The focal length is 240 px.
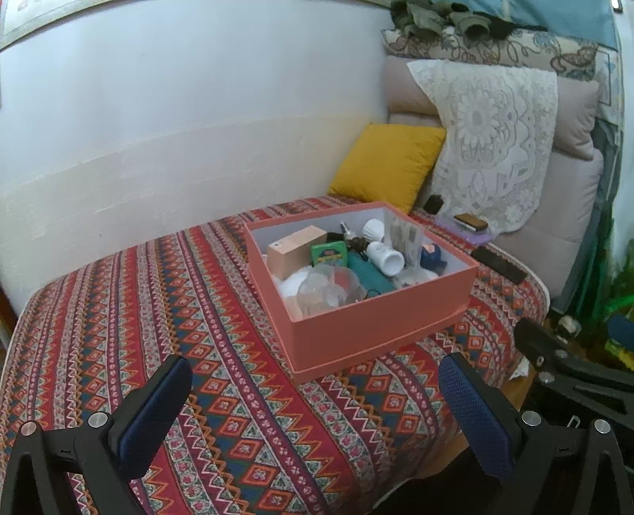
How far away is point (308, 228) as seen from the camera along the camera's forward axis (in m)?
0.482

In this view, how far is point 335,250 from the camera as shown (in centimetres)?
43.0

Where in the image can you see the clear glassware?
(333, 287)

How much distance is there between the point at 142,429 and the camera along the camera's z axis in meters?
0.052

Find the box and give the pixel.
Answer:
(380, 317)
